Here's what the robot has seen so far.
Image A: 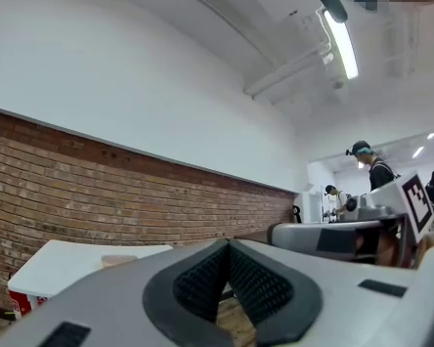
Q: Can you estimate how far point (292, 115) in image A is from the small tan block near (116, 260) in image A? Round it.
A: 386cm
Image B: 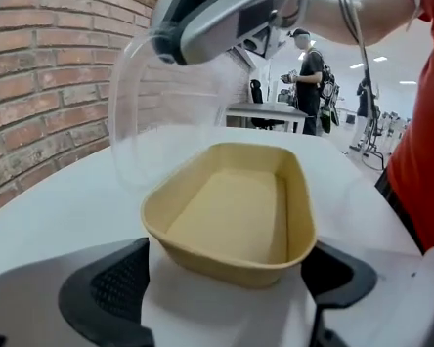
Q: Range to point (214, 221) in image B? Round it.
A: 14cm
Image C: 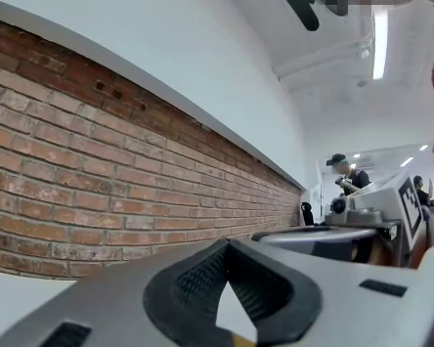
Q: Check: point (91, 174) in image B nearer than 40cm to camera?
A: yes
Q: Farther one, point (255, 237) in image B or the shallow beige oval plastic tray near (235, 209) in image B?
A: the shallow beige oval plastic tray near (235, 209) in image B
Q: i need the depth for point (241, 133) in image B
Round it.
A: 46cm
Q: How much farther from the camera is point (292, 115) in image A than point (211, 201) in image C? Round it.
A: 227cm
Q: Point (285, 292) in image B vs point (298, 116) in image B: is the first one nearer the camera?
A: yes
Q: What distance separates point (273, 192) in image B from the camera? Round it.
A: 18cm
